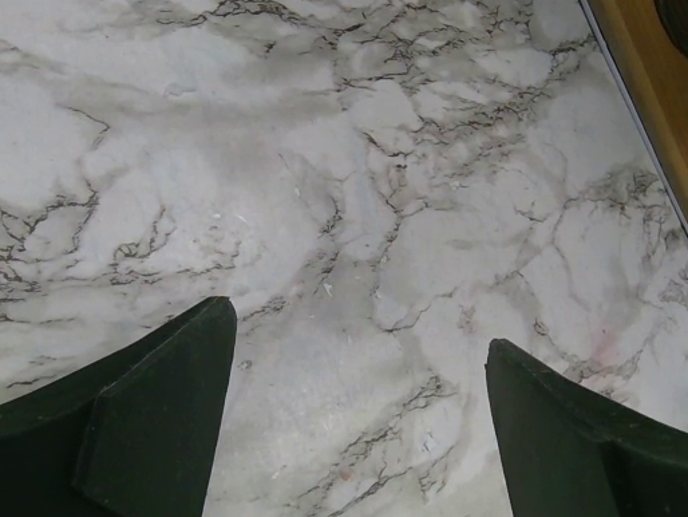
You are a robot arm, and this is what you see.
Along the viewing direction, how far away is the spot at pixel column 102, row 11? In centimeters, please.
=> 21.0 centimeters.
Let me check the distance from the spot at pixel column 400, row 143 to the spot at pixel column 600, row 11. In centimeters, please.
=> 23.7 centimeters.
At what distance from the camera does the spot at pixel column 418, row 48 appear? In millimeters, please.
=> 294 millimeters.
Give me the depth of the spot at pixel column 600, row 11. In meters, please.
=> 0.392 meters.
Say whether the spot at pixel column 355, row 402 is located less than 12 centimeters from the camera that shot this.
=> No.
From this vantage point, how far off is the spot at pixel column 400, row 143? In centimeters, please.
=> 27.7 centimeters.
